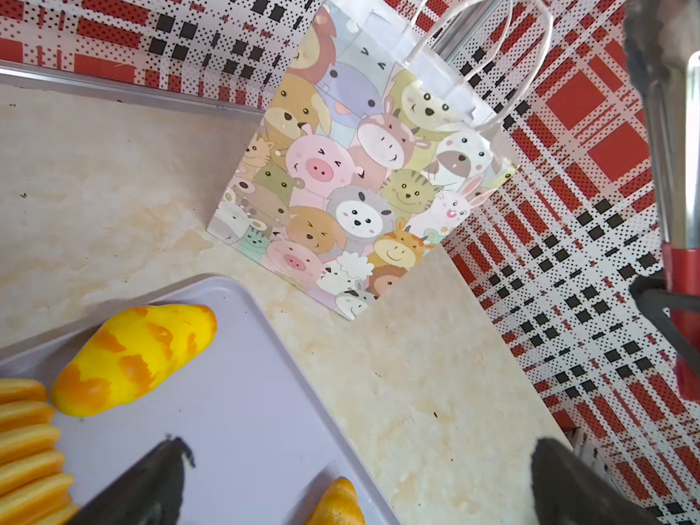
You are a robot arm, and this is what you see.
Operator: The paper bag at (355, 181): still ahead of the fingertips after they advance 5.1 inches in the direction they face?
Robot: Yes.
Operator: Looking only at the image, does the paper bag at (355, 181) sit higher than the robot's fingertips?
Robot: Yes.
